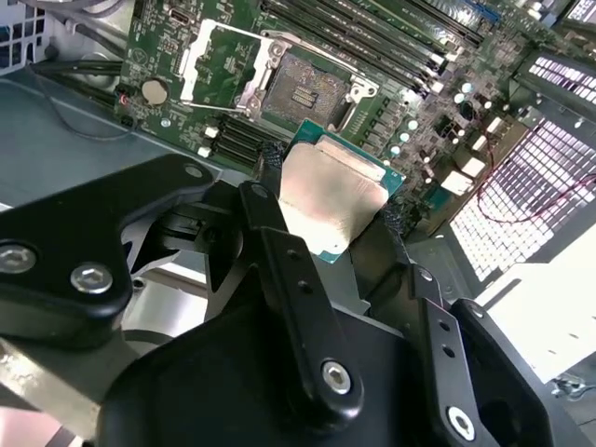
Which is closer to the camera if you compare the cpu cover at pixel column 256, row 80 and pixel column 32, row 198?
The closer one is pixel column 32, row 198.
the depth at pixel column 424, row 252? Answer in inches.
Depth: 12.6 inches.
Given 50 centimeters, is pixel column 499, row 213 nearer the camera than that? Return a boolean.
True
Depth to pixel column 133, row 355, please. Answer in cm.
Looks like 6.4 centimeters.
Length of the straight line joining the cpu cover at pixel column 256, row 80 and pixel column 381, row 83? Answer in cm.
approx 10.1 centimeters
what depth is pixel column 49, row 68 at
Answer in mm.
I'd estimate 297 millimeters.
